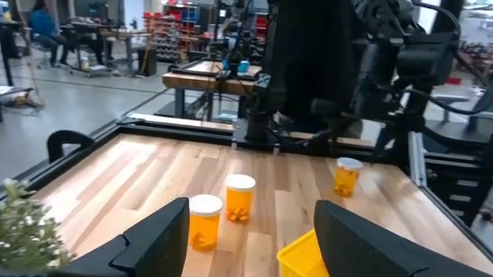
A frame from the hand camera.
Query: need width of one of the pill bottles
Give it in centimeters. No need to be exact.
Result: 4 cm.
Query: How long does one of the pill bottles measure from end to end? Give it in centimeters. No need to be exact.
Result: 8 cm.
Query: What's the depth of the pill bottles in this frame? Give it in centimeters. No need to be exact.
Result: 45 cm.
